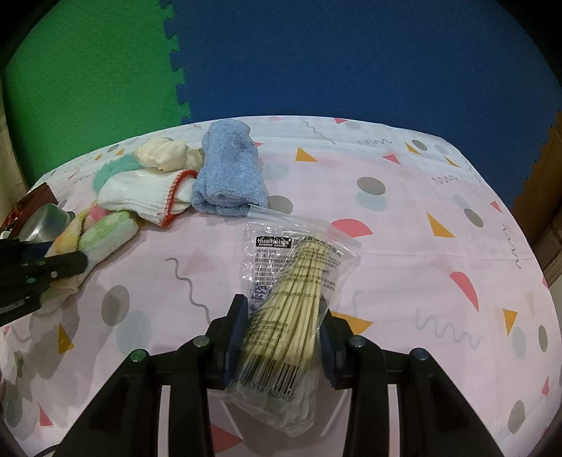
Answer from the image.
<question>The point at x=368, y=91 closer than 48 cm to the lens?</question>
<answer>yep</answer>
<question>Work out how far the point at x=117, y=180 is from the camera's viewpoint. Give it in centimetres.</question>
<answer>15.2</answer>
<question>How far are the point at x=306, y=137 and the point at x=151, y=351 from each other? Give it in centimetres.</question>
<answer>29.9</answer>
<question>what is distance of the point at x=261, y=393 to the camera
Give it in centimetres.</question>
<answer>7.6</answer>
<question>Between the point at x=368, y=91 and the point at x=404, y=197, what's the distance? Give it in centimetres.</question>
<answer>24.5</answer>
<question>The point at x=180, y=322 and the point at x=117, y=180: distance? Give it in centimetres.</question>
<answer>14.1</answer>
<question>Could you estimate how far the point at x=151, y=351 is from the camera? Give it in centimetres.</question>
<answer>10.4</answer>
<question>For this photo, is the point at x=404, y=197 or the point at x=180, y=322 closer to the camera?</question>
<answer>point at x=180, y=322</answer>
